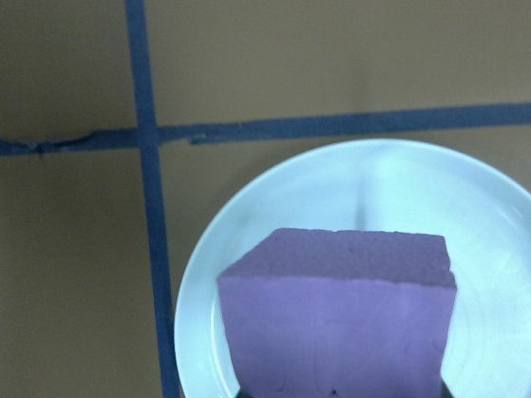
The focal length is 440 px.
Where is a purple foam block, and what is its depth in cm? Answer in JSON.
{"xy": [342, 332], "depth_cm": 11.5}
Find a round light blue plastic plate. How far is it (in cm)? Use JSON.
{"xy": [514, 285], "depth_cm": 19.9}
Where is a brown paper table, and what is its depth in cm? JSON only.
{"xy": [76, 285], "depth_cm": 23.4}
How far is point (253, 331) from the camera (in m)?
0.119
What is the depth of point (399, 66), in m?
0.200
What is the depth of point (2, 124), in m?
0.229
